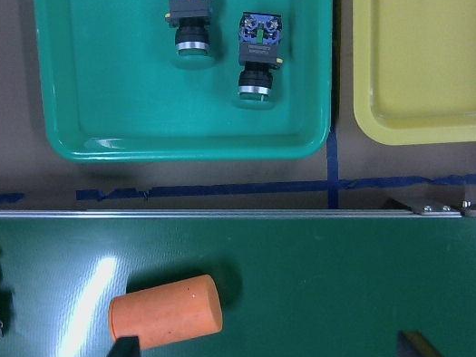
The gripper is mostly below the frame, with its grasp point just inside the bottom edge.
[INFO] left or right from the jaws to the plain orange cylinder: Left.
[INFO] remaining stroke from the gripper tips to the plain orange cylinder: 16 cm.
